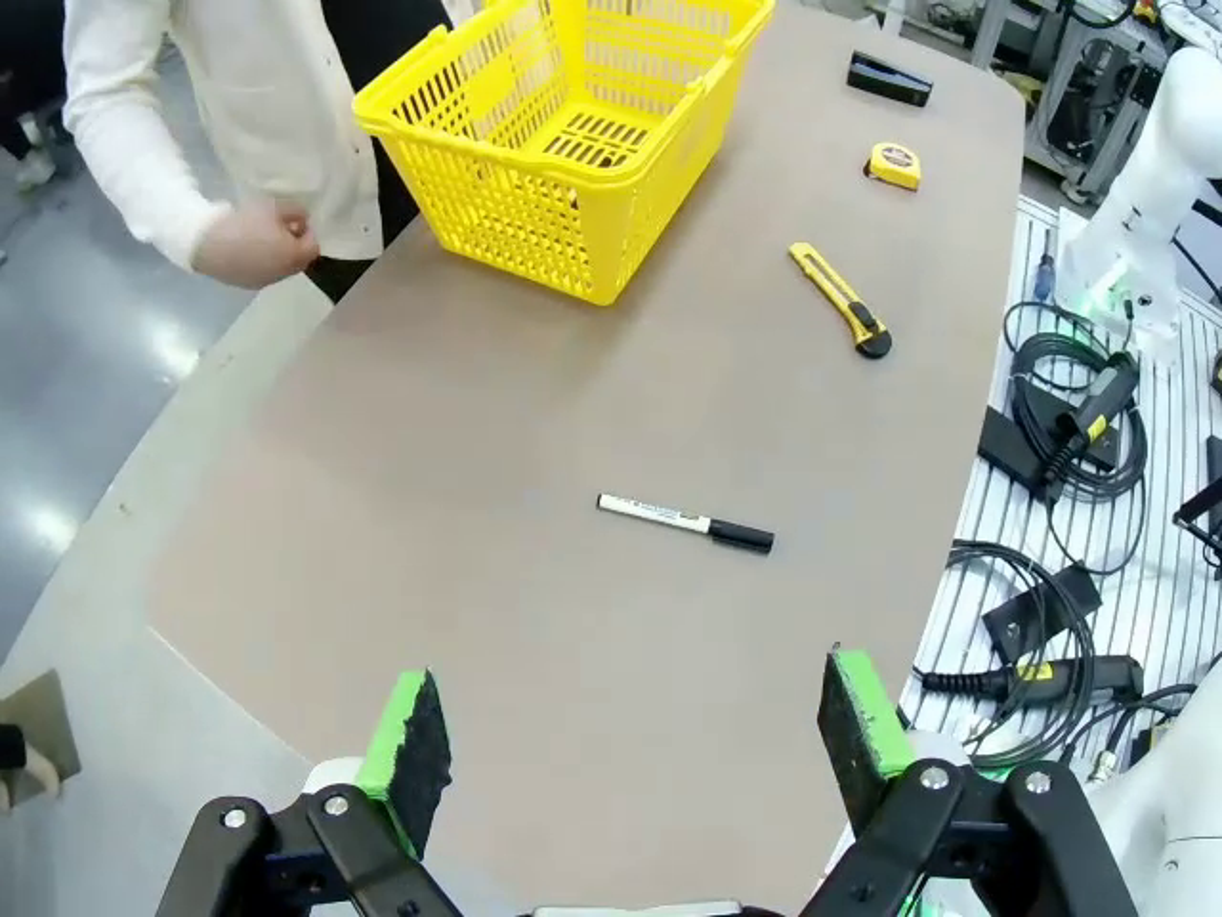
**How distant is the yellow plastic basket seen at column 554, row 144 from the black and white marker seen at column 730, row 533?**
About 490 mm

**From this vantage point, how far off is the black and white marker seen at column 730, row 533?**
About 512 mm

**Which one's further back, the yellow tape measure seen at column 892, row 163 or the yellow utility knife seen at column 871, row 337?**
The yellow tape measure

